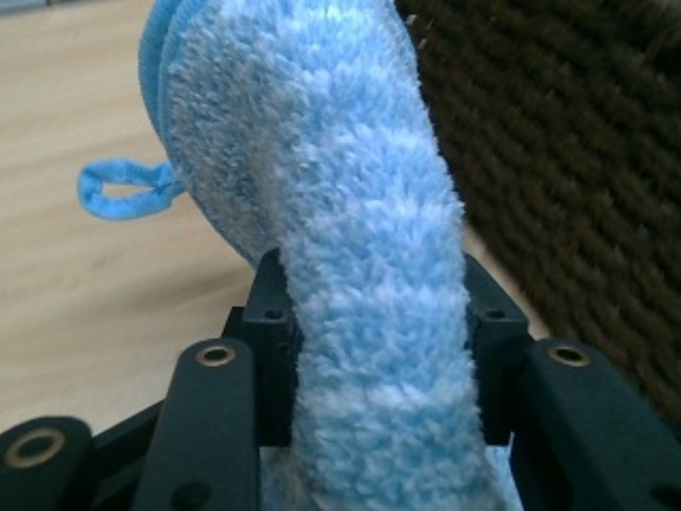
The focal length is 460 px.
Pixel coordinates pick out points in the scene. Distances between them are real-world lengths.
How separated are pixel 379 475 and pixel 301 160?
4.9cm

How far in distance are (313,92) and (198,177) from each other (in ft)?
0.12

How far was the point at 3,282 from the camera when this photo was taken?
0.19m

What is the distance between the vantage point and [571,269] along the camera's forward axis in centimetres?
18.5

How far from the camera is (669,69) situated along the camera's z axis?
0.13 metres

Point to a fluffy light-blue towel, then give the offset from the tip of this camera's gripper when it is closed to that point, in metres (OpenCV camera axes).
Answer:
(333, 182), offset (-0.005, -0.019, -0.040)

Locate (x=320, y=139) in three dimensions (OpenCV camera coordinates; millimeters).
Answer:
(-3, -19, 75)

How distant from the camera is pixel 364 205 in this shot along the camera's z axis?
0.07 meters

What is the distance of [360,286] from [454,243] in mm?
18

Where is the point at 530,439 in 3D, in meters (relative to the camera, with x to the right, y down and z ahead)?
(0.028, 0.027, 0.069)

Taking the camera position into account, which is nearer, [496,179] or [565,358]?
[565,358]

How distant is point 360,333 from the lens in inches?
2.74

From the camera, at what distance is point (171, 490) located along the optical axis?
0.154 feet

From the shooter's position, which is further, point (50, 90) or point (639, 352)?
point (50, 90)

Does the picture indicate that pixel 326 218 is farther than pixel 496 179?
No

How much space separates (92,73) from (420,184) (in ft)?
0.86

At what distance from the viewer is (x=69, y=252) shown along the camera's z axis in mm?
198

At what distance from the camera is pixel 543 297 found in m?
0.20
